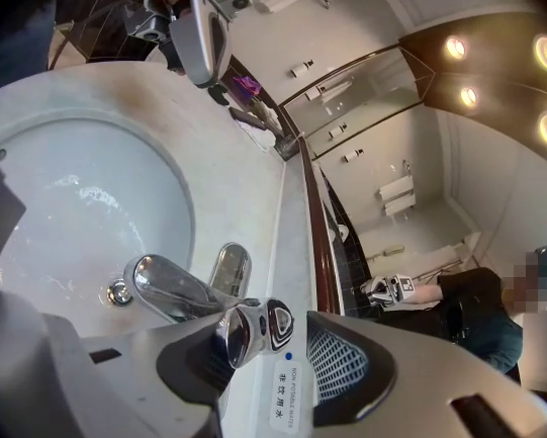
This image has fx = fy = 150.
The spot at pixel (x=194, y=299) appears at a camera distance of 9.6 cm.
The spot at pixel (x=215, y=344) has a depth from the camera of 6.6 cm.
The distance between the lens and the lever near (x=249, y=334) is 8.9 cm.
